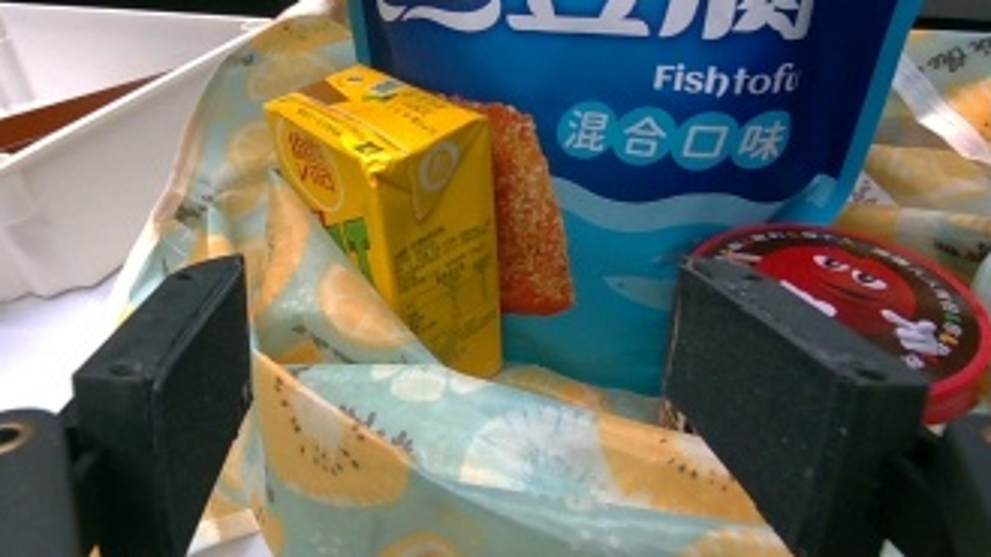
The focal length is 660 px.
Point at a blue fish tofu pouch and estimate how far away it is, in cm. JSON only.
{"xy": [652, 76], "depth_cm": 17.2}
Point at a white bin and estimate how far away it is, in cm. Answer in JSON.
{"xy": [16, 197], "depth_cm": 26.8}
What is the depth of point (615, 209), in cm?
19.1
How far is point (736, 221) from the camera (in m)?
0.184
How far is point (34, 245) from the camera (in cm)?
28.9
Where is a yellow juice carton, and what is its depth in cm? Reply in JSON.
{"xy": [396, 197], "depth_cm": 17.4}
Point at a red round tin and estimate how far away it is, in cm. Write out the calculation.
Pixel: (853, 290)
Opposite edges: (770, 227), (980, 378)
Apparent size = √((980 − 770)² + (378 − 227)²) = 259 px
Actual size ≈ 5.9 cm
Depth = focal length × actual size ÷ apparent size = 660 × 5.9 ÷ 259 = 15.0 cm
